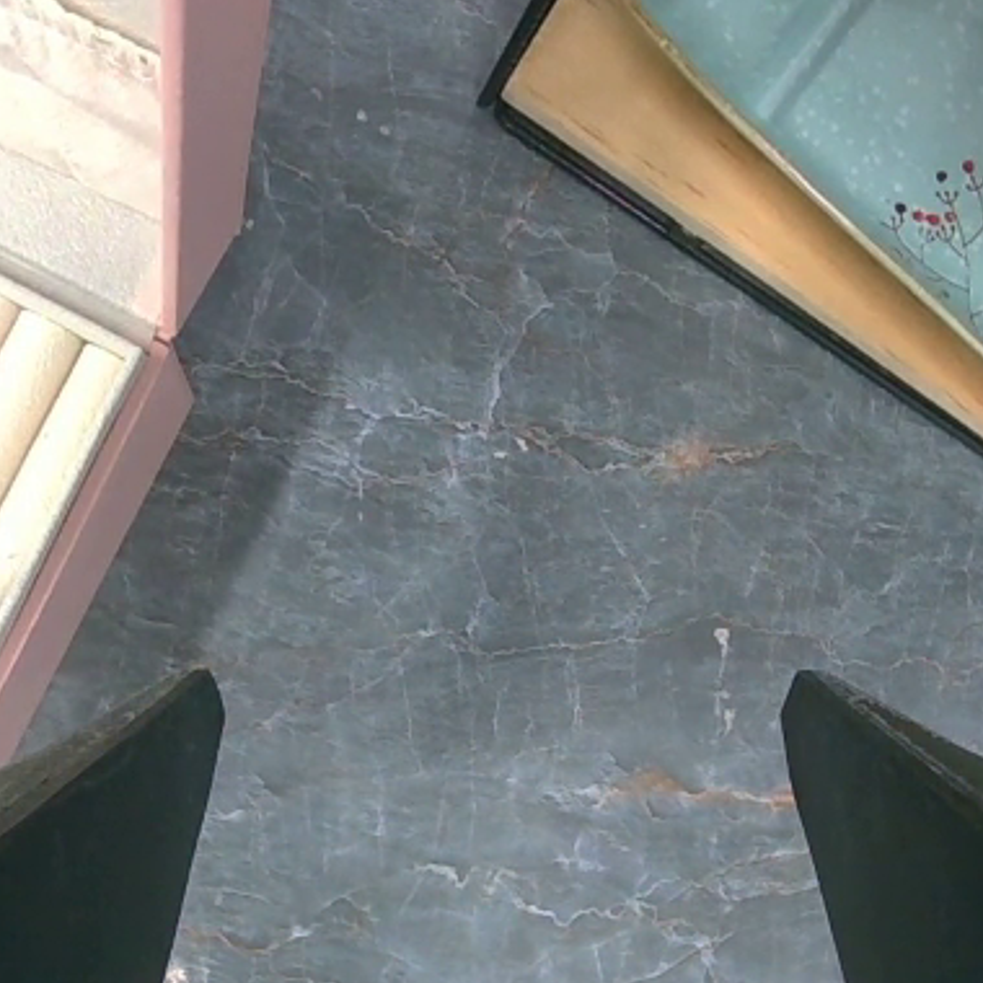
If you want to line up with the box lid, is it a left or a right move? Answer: left
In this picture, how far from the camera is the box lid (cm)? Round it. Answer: approximately 17 cm
